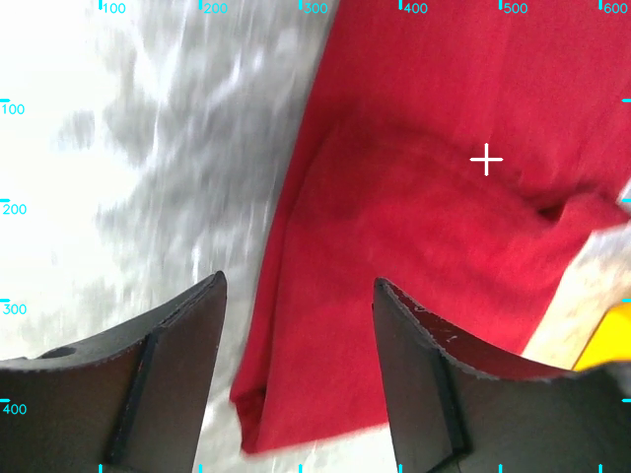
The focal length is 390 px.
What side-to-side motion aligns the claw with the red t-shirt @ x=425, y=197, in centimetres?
For the red t-shirt @ x=425, y=197: 6.3 centimeters to the right.
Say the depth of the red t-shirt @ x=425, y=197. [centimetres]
It's about 19.9 centimeters away.
